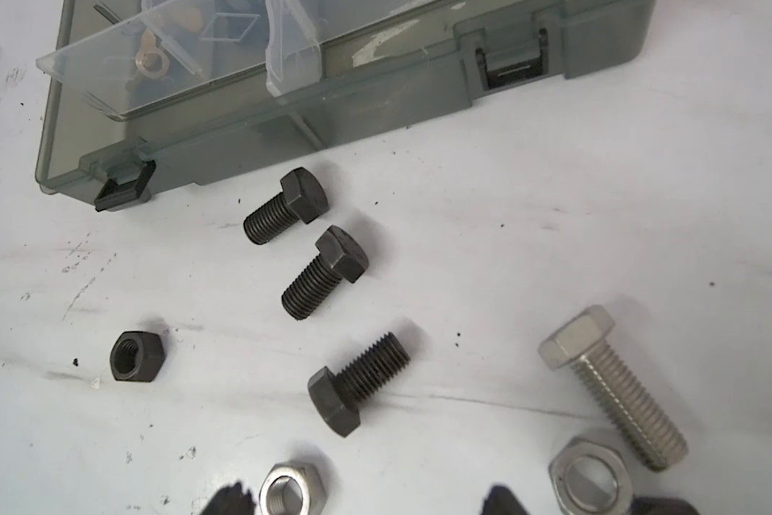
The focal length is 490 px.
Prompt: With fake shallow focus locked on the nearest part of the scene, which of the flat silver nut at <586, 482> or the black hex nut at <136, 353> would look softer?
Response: the black hex nut

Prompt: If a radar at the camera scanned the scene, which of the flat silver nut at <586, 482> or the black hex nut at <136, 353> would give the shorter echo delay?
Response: the flat silver nut

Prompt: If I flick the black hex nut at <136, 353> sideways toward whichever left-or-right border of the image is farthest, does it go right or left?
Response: right

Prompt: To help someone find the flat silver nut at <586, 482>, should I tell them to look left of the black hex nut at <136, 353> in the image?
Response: no

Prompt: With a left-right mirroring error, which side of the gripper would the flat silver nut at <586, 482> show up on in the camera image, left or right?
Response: left

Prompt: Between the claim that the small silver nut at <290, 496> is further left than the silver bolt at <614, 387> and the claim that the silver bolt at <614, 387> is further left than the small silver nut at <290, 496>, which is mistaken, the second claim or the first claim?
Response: the second claim

